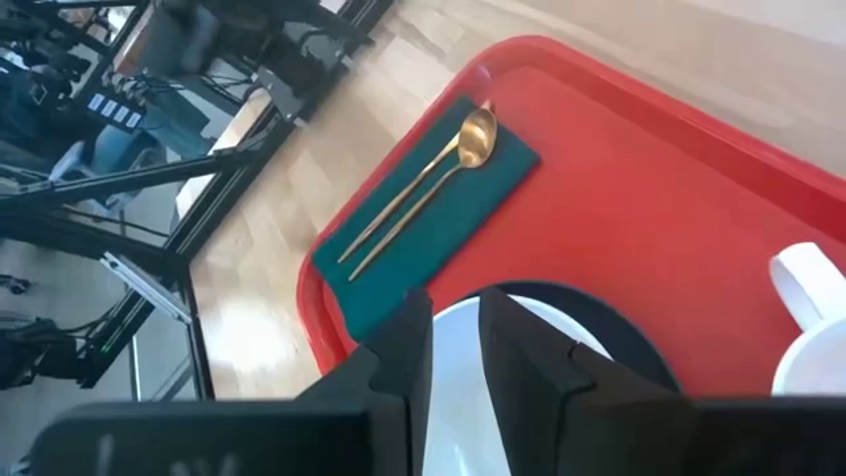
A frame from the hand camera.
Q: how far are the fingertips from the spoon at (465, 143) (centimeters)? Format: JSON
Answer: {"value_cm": 30.9}
